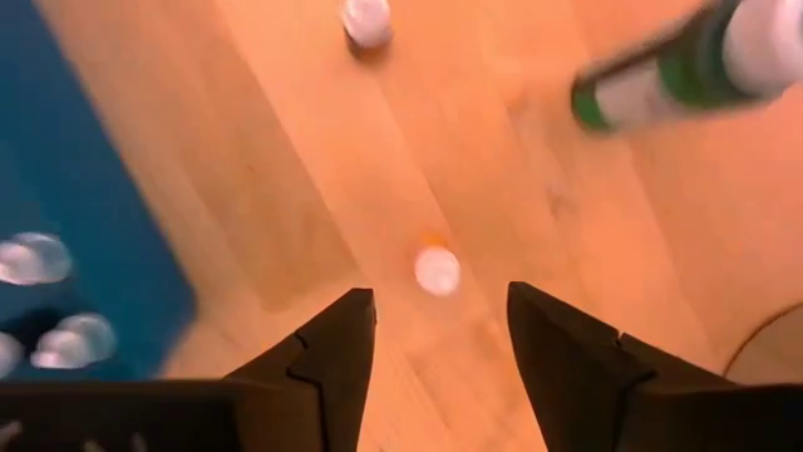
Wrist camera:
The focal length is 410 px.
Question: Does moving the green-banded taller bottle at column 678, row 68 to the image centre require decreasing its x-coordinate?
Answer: Yes.

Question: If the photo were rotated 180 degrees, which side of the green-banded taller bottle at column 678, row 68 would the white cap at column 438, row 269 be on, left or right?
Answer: Right.

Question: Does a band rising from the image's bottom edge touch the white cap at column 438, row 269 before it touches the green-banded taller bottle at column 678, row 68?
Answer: Yes.

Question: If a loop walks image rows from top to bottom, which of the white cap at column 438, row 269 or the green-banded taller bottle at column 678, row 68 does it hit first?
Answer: The green-banded taller bottle.

